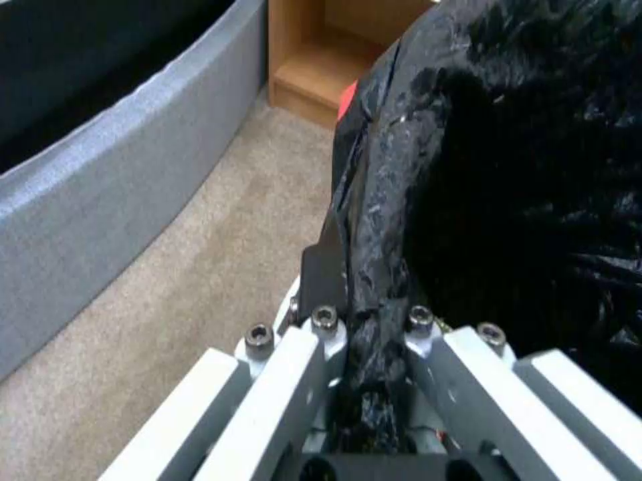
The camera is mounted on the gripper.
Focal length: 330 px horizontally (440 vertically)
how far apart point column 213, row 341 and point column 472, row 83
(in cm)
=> 46.1 cm
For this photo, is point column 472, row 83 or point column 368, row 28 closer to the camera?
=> point column 472, row 83
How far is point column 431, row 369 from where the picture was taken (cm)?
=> 9.2 cm
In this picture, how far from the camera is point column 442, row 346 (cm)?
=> 8.7 cm
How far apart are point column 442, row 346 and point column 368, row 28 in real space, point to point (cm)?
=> 94.9 cm
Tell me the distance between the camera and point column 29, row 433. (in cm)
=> 41.1 cm
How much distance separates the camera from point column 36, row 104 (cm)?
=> 39.1 cm
